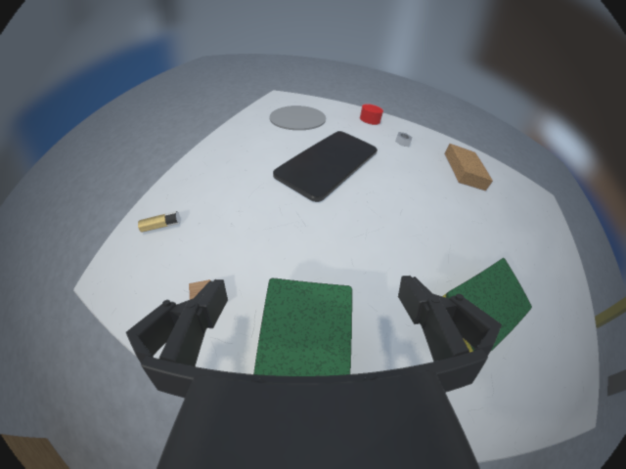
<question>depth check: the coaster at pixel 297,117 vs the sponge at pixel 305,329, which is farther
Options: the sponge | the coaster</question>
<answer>the coaster</answer>
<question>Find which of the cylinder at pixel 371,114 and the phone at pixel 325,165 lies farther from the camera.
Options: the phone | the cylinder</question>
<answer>the cylinder</answer>
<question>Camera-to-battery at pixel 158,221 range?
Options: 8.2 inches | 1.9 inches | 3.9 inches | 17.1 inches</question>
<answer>8.2 inches</answer>
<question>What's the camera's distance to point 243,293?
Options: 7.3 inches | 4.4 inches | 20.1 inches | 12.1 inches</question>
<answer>7.3 inches</answer>
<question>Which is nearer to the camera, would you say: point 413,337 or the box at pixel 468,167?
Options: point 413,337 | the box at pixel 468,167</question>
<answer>point 413,337</answer>
